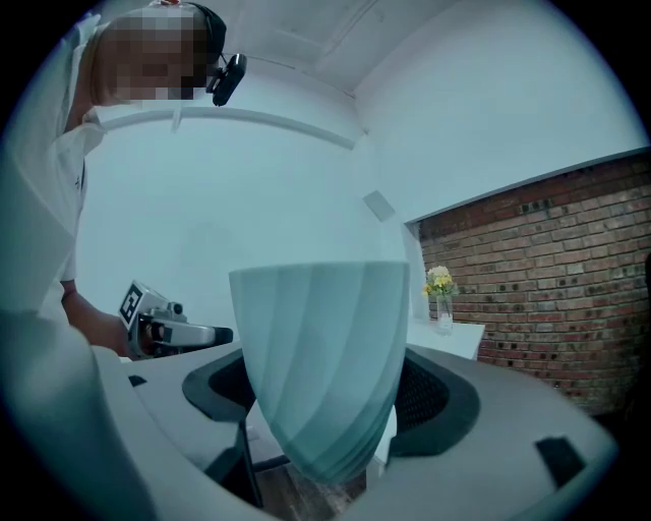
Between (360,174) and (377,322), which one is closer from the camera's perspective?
(377,322)

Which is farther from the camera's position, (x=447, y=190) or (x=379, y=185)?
(x=379, y=185)

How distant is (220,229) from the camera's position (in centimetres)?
54.2

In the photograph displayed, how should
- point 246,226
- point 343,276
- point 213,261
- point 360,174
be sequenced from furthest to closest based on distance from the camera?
point 360,174, point 246,226, point 213,261, point 343,276

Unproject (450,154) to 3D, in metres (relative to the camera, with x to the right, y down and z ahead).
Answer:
(0.675, -0.594, 0.600)

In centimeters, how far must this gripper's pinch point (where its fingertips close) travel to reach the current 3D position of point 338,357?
5.1

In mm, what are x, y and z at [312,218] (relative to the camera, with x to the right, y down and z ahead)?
(-75, -226, 769)

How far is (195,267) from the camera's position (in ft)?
1.569

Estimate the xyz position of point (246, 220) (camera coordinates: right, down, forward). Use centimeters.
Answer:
(-34.8, -18.0, 60.3)

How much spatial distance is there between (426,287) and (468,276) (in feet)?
1.294

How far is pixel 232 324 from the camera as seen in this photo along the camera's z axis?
0.520m

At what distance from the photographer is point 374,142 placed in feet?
3.186

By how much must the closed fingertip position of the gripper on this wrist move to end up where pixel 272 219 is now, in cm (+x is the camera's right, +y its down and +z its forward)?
(-24.6, -24.8, 55.6)

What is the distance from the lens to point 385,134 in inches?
36.76

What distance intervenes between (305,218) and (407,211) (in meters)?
0.652

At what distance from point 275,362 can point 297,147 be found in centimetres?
103.9

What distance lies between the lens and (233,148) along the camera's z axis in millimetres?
588

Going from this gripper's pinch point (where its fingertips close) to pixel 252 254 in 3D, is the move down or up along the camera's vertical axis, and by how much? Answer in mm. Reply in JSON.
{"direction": "up", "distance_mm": 83}

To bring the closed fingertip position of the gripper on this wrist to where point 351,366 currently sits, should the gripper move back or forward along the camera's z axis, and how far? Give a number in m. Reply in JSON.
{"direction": "back", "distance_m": 0.047}

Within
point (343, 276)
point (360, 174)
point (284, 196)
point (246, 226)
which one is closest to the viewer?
point (343, 276)

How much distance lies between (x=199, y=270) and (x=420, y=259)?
4.036 ft

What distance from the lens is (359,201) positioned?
3.167ft

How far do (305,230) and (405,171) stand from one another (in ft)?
2.541

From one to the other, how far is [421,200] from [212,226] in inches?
43.23

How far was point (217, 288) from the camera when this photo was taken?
51.2 centimetres

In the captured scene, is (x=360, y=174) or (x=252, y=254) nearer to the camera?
(x=252, y=254)

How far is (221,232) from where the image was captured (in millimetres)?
544
